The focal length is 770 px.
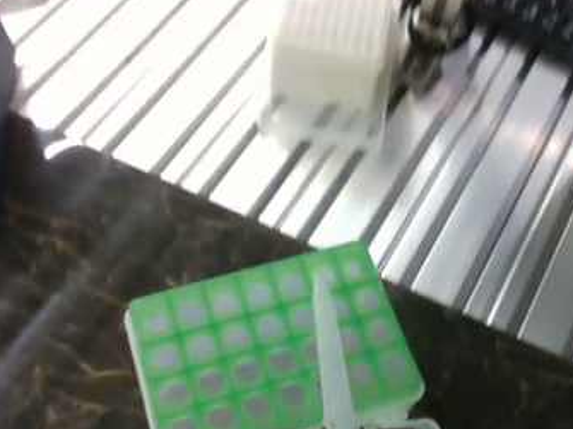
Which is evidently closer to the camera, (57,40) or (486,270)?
(486,270)

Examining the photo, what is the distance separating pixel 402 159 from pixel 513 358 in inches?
6.83

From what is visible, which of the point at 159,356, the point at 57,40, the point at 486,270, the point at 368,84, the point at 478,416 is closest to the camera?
the point at 159,356

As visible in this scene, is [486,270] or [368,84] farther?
[368,84]

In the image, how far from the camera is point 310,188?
0.571 metres

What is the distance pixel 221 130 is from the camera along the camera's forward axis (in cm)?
59.6

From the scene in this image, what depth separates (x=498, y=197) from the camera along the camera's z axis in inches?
22.57

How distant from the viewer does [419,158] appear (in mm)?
590

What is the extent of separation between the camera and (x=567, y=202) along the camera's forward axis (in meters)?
0.573

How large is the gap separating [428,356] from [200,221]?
0.184 metres

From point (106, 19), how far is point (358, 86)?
0.217m

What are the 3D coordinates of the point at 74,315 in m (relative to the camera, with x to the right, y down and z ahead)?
(-0.136, 0.065, 0.514)

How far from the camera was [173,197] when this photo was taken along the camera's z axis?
1.848ft

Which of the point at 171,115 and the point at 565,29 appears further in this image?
the point at 565,29

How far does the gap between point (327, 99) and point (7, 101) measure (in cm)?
23.6

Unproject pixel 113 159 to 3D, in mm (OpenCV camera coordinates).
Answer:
(-125, -40, 579)

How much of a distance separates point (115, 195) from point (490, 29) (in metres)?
0.349

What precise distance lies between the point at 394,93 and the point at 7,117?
0.293 m

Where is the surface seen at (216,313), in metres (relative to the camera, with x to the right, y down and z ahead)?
(-0.032, 0.045, 0.353)

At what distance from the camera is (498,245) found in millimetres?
550

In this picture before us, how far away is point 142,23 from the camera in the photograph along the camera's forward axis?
65.1 cm

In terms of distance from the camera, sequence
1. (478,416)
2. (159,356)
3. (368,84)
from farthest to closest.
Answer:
(368,84) > (478,416) > (159,356)

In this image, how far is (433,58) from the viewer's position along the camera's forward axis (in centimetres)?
63.2
